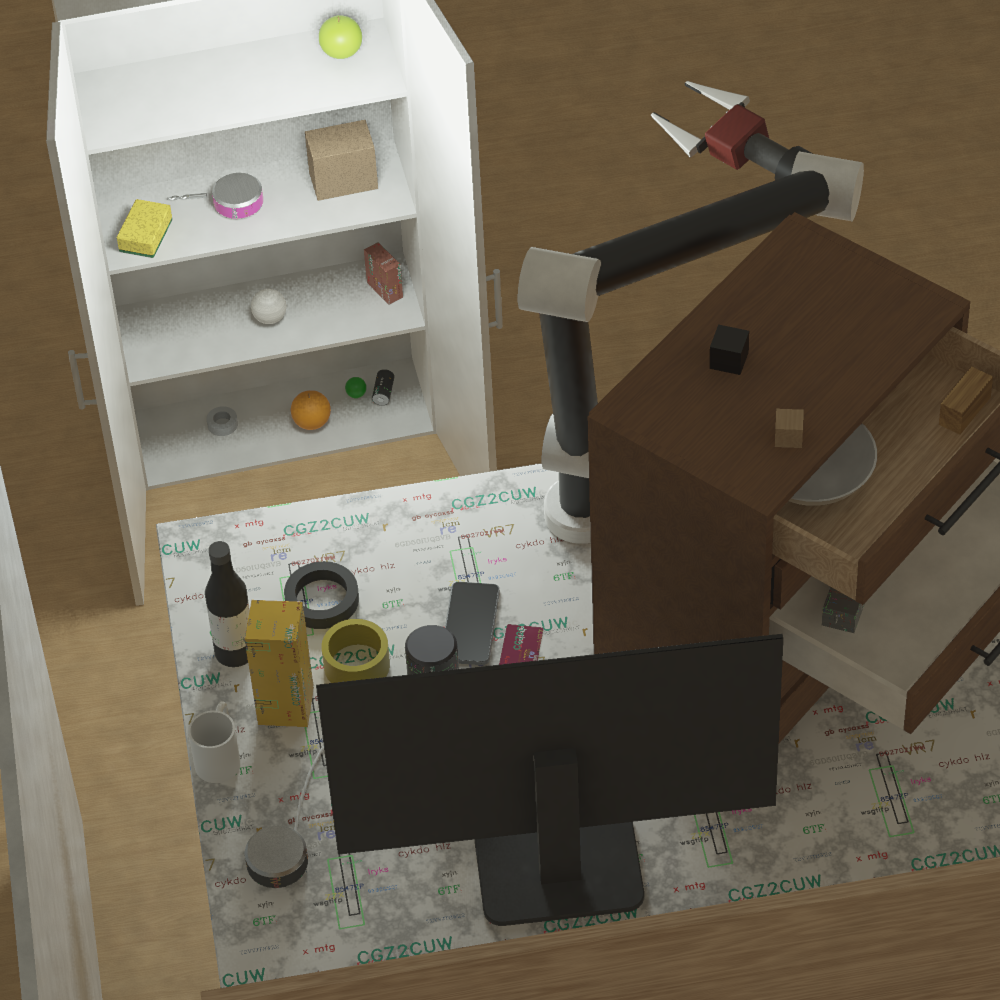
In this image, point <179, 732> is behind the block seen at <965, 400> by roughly 1.2 m.
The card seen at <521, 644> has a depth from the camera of 4.8 m.
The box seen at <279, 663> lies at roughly 4.6 m from the camera.
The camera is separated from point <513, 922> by 4.4 m.
